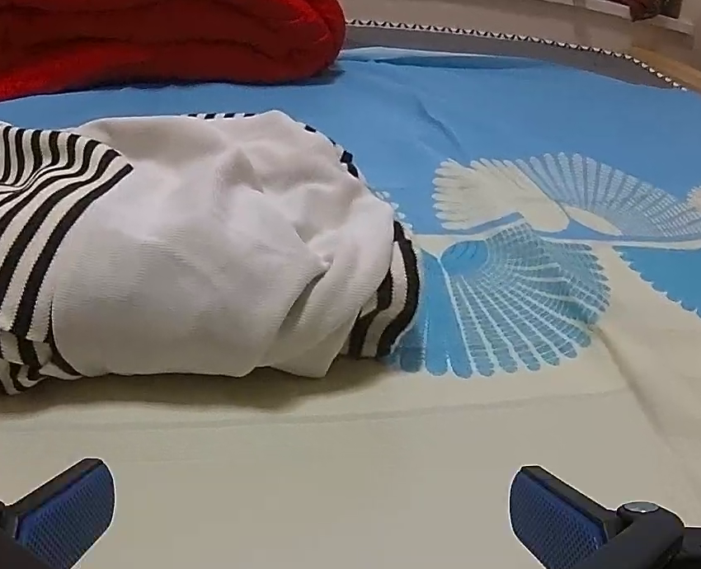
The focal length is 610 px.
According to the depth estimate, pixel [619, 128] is seventy-seven centimetres from the camera.
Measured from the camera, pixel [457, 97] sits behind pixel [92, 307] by fifty-five centimetres.
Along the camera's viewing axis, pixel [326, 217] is thirty-one centimetres out.
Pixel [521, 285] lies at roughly forty centimetres from the camera.
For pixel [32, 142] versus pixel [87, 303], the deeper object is pixel [32, 142].
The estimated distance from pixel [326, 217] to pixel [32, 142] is twenty centimetres.
